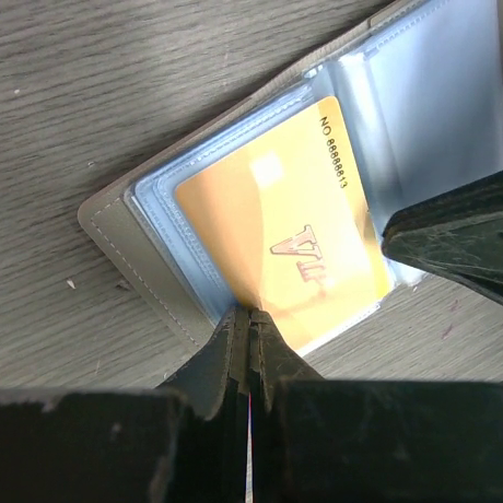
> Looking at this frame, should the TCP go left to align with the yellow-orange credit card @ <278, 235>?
No.
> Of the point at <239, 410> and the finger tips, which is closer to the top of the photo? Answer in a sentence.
The finger tips are closer to the top edge than the point at <239, 410>.
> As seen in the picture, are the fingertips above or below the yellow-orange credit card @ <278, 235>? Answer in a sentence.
In the picture, the fingertips are below the yellow-orange credit card @ <278, 235>.
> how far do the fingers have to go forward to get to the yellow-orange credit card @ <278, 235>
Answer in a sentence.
Projected onto the approach axis, the distance from the fingertips to the yellow-orange credit card @ <278, 235> comes to 1.4 centimeters.
